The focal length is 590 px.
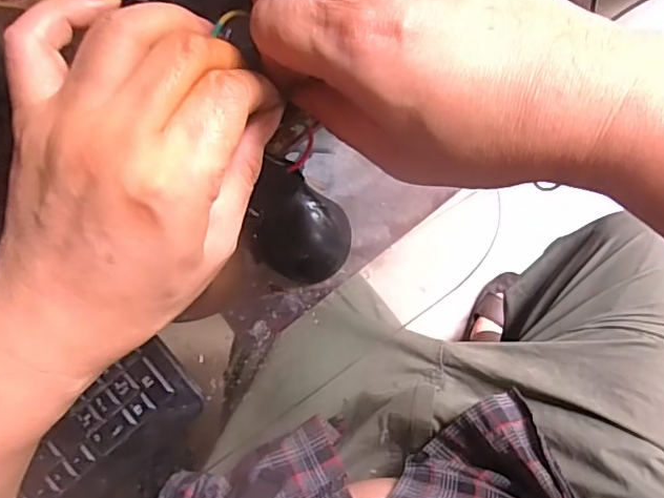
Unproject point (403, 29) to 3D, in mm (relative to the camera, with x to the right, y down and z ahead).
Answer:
(25, -74, 199)

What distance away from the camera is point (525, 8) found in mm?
200

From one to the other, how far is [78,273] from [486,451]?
0.35m

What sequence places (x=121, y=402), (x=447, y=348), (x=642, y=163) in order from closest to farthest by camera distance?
(x=642, y=163), (x=121, y=402), (x=447, y=348)

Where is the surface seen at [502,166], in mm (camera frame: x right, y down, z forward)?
(63, -30, 209)

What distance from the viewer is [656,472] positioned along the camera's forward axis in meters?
0.43

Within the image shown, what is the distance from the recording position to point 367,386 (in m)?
0.57

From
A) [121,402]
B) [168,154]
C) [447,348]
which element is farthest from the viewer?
[447,348]

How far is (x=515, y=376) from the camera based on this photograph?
0.50 meters

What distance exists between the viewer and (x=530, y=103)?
193mm

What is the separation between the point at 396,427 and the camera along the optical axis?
1.600 ft

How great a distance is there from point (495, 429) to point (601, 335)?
137 mm

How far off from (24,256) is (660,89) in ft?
4.07

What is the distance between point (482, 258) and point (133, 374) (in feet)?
2.46

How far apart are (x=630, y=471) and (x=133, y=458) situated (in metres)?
0.39

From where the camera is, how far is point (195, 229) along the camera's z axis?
9.01 inches

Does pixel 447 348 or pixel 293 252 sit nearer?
pixel 293 252

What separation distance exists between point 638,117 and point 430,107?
0.07 m

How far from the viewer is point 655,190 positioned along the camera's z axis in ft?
0.62

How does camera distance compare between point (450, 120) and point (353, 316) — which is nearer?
point (450, 120)

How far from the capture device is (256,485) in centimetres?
46.3

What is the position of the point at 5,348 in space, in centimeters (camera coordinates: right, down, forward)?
(-12.4, 3.9, 24.1)
